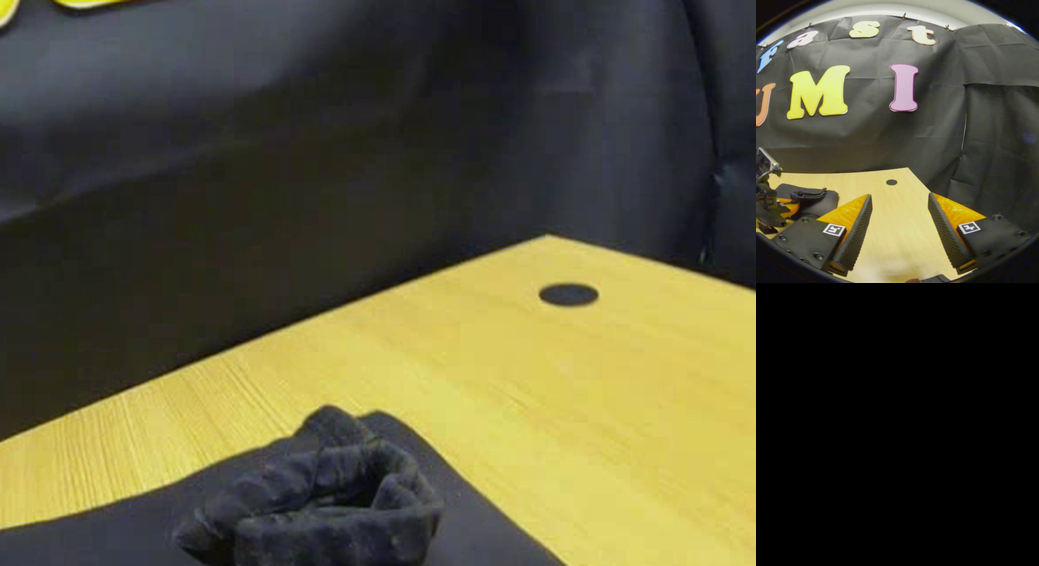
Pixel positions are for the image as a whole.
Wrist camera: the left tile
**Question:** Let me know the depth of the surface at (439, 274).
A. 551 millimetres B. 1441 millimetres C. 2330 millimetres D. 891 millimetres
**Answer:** A. 551 millimetres

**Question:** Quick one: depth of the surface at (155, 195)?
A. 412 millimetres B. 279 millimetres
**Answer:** A. 412 millimetres

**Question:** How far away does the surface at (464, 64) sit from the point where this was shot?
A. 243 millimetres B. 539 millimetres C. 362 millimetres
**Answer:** B. 539 millimetres

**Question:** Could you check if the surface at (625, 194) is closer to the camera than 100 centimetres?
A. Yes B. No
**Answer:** A. Yes

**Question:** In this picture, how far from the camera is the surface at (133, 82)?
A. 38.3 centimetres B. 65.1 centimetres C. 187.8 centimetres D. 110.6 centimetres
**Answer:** A. 38.3 centimetres

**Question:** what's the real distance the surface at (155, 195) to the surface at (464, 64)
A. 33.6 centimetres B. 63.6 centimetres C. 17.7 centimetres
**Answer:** A. 33.6 centimetres

